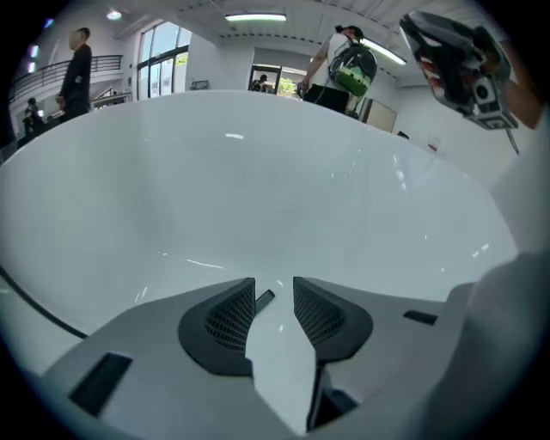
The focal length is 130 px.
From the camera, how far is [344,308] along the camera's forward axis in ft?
0.167

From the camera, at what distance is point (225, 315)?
0.061 meters

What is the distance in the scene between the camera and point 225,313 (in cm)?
6.1

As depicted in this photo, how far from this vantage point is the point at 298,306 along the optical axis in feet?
0.300

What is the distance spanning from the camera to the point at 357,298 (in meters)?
0.055

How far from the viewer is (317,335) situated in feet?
0.224

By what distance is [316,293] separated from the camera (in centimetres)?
6.9

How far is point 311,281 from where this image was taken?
3.38 inches
